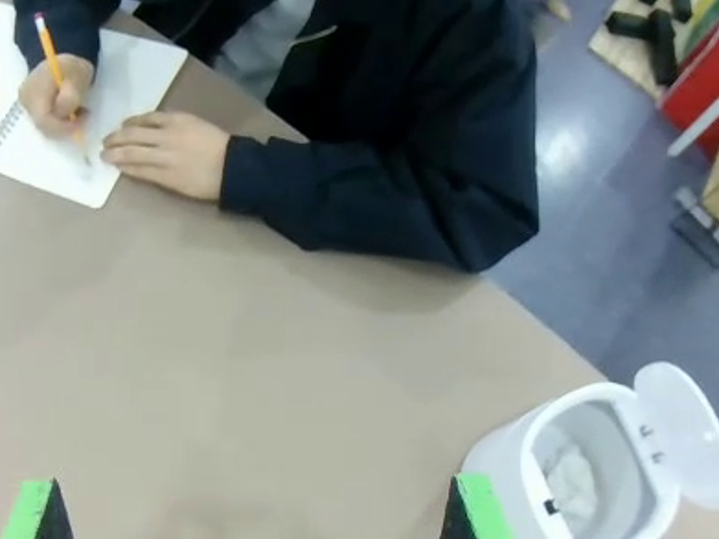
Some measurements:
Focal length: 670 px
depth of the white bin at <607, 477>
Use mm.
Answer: 551 mm
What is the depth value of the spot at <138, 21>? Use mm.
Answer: 710 mm
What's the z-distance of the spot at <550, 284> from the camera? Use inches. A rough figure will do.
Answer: 67 in
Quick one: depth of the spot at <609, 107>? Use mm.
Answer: 2020 mm
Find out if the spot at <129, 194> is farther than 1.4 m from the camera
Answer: nope
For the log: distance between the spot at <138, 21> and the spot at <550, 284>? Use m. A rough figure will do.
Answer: 1.29 m
